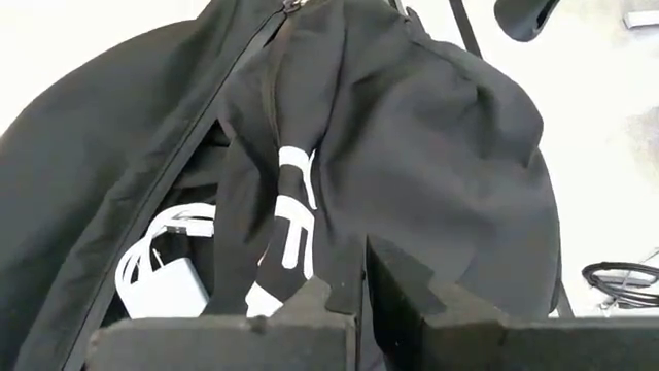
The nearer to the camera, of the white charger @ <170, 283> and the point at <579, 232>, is the white charger @ <170, 283>.
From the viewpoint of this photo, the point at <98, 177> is 201 mm away.
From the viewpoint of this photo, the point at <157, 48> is 216 mm away.
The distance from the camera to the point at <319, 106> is 156 mm.
